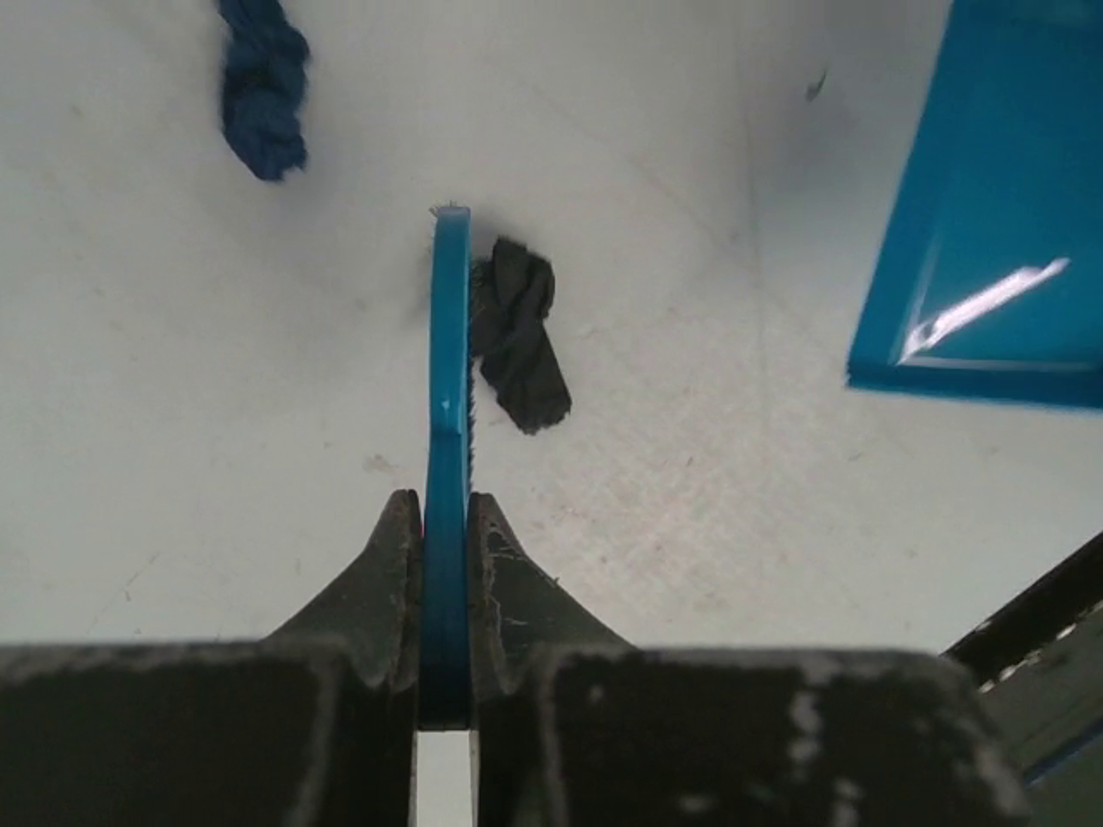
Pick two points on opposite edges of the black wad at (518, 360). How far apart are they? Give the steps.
True span ≈ 8.4 cm
Endpoints: (503, 236), (528, 433)
Apparent span = √((528 − 503)² + (433 − 236)²) = 199 px
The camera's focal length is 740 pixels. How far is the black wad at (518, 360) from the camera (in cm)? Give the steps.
Depth = focal length × true span ÷ apparent span = 740 × 8.4 ÷ 199 = 31.2 cm
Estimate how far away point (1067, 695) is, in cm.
36.8
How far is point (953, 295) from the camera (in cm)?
31.5
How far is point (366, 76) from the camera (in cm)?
28.8
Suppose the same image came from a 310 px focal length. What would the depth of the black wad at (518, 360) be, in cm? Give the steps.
Depth = focal length × true span ÷ apparent span = 310 × 8.4 ÷ 199 = 13.1 cm
